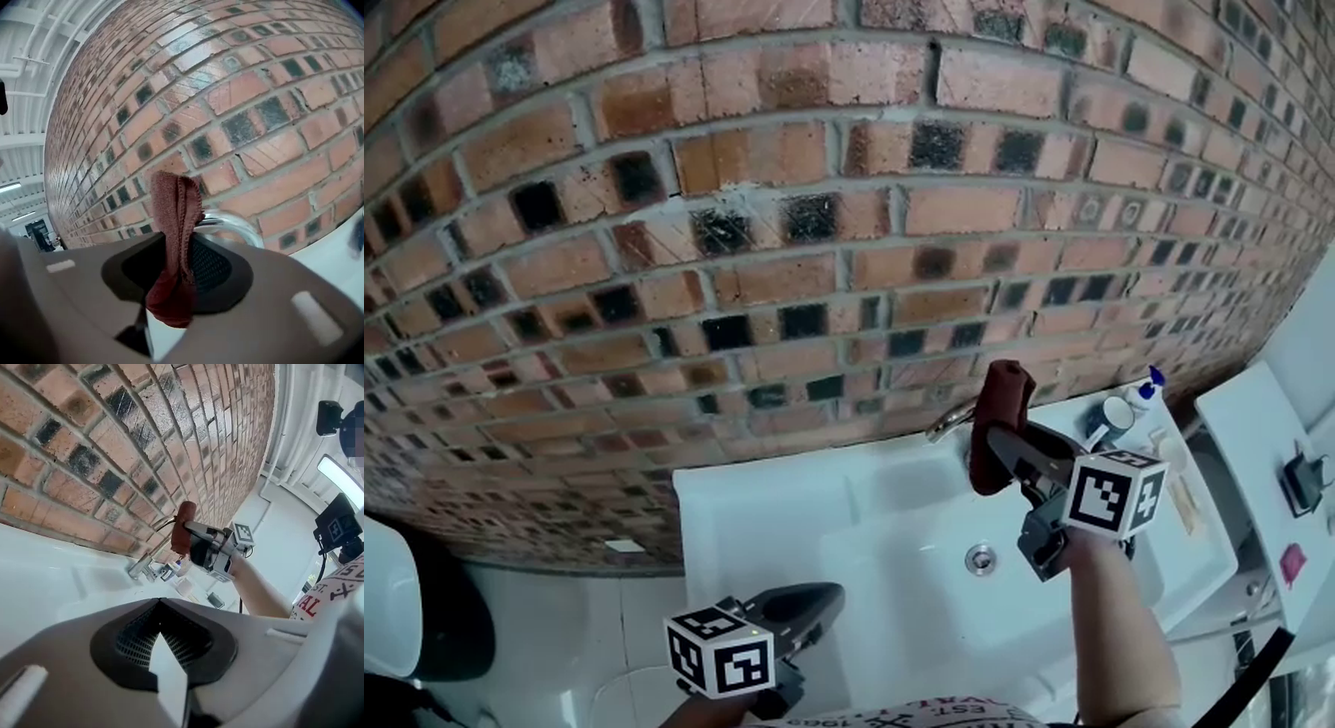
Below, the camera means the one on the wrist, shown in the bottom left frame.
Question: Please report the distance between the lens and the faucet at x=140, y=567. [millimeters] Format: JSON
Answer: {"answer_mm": 405}

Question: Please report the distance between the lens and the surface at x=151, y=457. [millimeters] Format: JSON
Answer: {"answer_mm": 238}

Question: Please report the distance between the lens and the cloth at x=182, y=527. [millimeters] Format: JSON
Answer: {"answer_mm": 317}

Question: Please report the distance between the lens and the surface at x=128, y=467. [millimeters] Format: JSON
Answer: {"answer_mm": 212}

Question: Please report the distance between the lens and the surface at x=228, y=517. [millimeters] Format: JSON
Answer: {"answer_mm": 1464}

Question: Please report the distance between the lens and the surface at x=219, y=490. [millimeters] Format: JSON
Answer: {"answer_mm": 685}

